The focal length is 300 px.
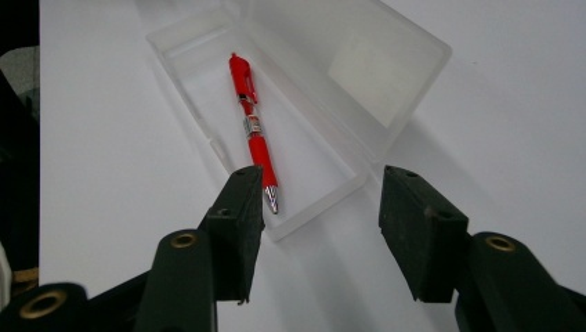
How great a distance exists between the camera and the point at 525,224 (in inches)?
6.61

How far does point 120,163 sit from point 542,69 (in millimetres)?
318

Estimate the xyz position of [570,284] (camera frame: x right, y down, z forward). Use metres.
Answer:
(0.140, 0.060, 0.151)

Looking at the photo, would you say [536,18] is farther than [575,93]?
Yes

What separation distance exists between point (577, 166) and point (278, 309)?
0.198 metres

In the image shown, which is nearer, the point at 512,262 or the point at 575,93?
the point at 512,262

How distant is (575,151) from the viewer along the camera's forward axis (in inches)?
7.41

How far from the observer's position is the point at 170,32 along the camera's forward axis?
0.286 metres

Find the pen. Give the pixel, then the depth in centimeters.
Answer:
(252,129), 20.2 centimeters

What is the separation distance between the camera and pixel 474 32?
0.251m

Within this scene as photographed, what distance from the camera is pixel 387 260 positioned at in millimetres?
164

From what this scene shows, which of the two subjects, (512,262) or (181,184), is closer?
(512,262)

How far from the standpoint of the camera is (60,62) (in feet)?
0.911

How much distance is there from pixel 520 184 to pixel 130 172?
252 millimetres

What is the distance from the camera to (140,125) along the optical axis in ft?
0.754

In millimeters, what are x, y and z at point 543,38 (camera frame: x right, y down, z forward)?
(203, -103, 241)

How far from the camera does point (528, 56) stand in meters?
0.232

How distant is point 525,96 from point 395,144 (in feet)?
0.342

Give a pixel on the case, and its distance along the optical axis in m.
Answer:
[208,76], 0.250 m
